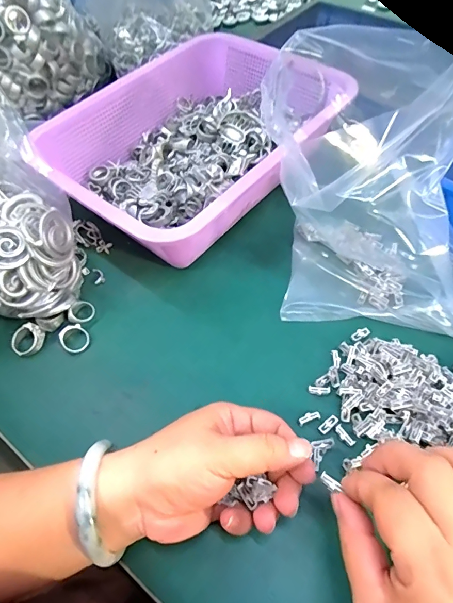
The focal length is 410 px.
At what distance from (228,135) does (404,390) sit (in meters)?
0.31

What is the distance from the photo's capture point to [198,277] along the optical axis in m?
0.40

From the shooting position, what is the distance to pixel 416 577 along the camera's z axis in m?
0.17

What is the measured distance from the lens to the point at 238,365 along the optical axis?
0.34 m

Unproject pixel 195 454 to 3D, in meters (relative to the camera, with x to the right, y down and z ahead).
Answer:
(-0.017, 0.084, 0.223)

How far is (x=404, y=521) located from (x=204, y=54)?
20.15 inches

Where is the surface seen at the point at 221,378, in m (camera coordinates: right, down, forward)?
(-0.004, 0.064, 0.339)

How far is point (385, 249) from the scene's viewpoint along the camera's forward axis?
38.7cm

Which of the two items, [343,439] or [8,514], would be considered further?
[343,439]

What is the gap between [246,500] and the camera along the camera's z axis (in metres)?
0.25

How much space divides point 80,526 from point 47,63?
487mm

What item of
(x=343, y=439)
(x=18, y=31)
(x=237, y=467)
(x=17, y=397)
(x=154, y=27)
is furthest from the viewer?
(x=154, y=27)

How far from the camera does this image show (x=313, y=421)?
308mm

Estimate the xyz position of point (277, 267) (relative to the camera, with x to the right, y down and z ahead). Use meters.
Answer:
(0.049, -0.032, 0.390)

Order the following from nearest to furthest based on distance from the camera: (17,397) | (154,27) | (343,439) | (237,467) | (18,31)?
(237,467)
(343,439)
(17,397)
(18,31)
(154,27)

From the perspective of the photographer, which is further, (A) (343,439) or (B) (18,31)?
(B) (18,31)

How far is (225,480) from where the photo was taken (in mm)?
225

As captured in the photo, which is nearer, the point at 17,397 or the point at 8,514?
the point at 8,514

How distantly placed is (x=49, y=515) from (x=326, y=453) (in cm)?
18.3

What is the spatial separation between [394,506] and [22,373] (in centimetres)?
29.6

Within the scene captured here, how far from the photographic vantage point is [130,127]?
1.550ft

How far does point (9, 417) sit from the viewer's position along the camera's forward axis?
1.070 feet

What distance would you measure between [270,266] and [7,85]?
1.234ft
